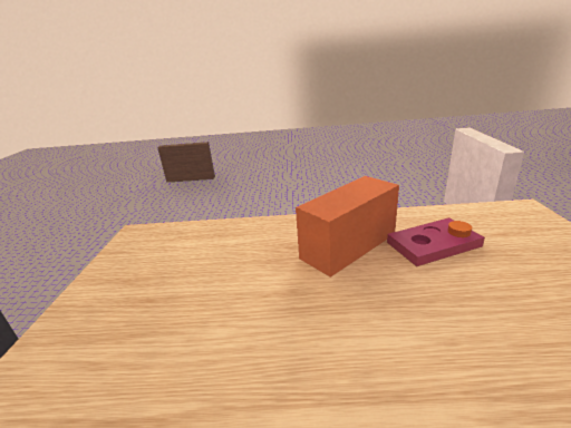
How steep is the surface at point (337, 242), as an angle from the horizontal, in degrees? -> approx. 90 deg
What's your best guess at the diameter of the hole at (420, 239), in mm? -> approx. 32 mm
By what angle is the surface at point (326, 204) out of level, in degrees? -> approx. 0 deg
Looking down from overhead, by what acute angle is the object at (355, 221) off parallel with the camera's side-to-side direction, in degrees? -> approx. 40 deg
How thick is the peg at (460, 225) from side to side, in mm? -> approx. 36 mm
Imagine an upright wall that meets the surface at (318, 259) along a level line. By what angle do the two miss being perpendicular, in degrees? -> approx. 90 deg
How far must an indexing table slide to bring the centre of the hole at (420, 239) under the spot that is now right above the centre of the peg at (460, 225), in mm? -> approx. 73 mm
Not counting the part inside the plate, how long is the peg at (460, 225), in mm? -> approx. 13 mm
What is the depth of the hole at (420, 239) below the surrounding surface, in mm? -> approx. 12 mm
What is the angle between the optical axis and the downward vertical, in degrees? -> approx. 63 deg
